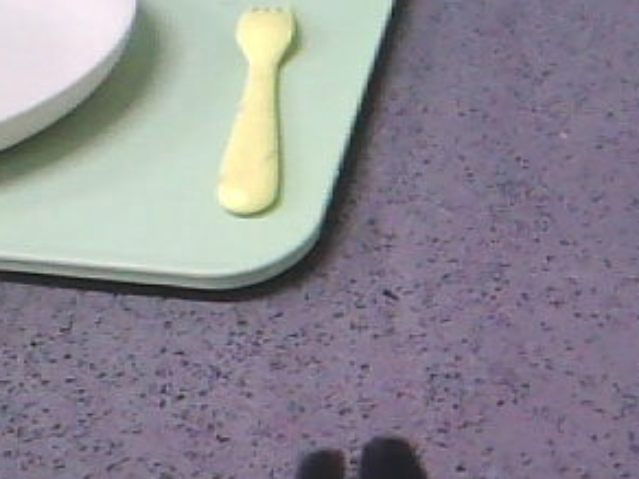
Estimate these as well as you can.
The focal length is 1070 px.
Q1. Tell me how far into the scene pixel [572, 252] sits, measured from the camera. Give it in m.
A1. About 0.369 m

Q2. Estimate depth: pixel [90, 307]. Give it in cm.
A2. About 36.5 cm

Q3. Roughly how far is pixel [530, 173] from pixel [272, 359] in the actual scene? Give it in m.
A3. About 0.130 m

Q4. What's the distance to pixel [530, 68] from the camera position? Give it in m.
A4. About 0.460 m

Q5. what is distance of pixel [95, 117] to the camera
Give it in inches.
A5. About 17.6 in

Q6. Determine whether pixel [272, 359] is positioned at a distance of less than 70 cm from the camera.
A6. Yes

